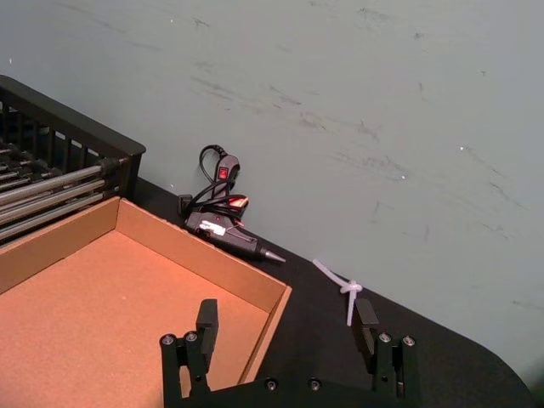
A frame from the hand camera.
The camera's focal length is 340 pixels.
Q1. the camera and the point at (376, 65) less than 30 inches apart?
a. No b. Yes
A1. b. Yes

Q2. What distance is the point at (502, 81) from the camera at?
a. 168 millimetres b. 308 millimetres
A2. b. 308 millimetres

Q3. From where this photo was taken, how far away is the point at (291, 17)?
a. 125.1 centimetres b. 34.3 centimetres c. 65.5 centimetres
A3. b. 34.3 centimetres

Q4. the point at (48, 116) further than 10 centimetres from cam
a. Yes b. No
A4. a. Yes

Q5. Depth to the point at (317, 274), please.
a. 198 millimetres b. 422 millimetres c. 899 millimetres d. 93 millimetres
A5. b. 422 millimetres

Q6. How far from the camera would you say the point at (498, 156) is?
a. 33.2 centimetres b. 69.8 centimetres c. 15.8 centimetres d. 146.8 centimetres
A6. a. 33.2 centimetres

